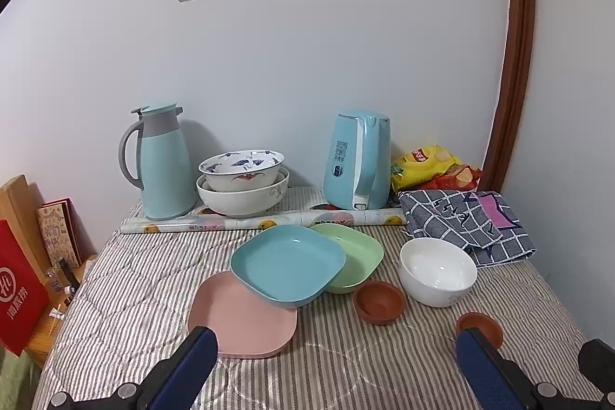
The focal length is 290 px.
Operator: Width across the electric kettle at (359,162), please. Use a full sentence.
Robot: Edge to edge, the electric kettle at (359,162) spans 0.130 meters.
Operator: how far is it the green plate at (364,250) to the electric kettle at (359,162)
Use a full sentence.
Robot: The actual distance between the green plate at (364,250) and the electric kettle at (359,162) is close to 0.173 meters.
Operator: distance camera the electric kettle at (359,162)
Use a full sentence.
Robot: The electric kettle at (359,162) lies at roughly 0.529 meters from the camera.
